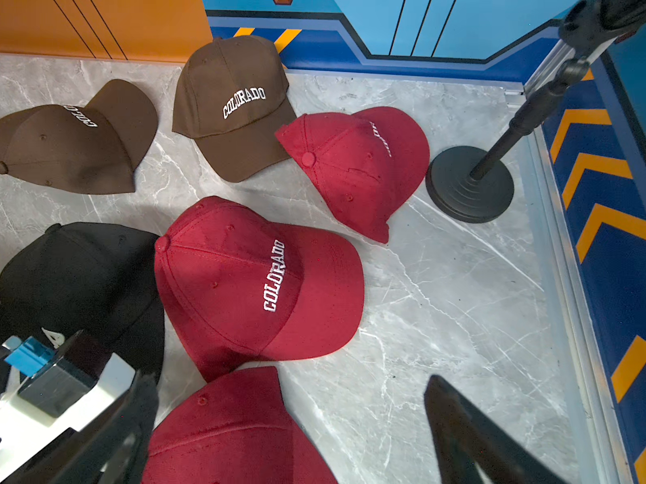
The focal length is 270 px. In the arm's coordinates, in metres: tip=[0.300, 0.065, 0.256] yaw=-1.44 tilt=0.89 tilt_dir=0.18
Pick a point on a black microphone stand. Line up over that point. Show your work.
Black microphone stand: pixel (468, 184)
Going straight down, the gripper lands at: (302, 375)
Offset right in the image ≈ 0.233 m
Offset up in the image ≈ 0.225 m
Image right, in the arm's axes = (cos(yaw), sin(yaw)) = (cos(-1.44), sin(-1.44)) = (0.130, -0.991)
Image up, in the arm's axes = (-sin(yaw), cos(yaw)) = (0.991, 0.130)
Move = offset right × image right + offset up × image up = 0.233 × (0.130, -0.991) + 0.225 × (0.991, 0.130) = (0.253, -0.202) m
Target = tip + move = (0.300, 0.065) + (0.253, -0.202) = (0.553, -0.137) m
Length of the move = √(0.253² + (-0.202)²) = 0.324 m
Lined up before moving (within 0.02 m)? 0.324 ≥ 0.02, so no
